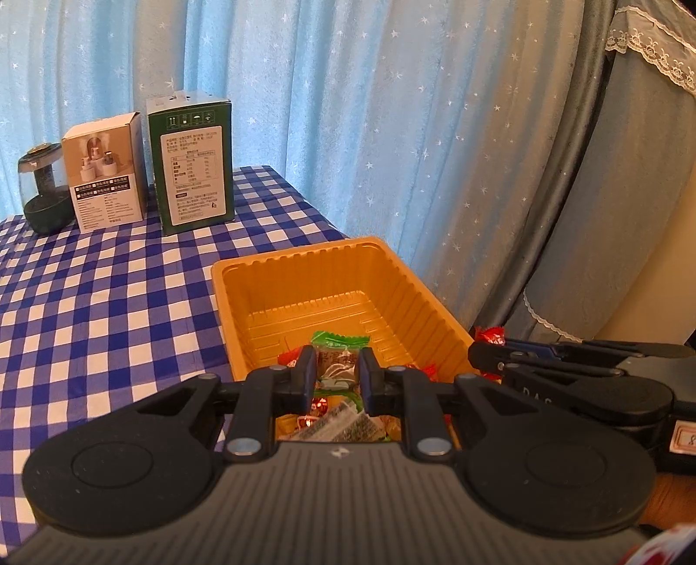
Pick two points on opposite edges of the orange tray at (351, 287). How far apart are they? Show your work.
Physical size ≈ 22.8 cm
Edges: (218, 308), (446, 309)
Size in the image = sqrt((446 - 218)^2 + (309 - 308)^2) = 228 px
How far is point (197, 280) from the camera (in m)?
0.407
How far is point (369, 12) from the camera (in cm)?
59.3
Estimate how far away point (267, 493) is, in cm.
4.7
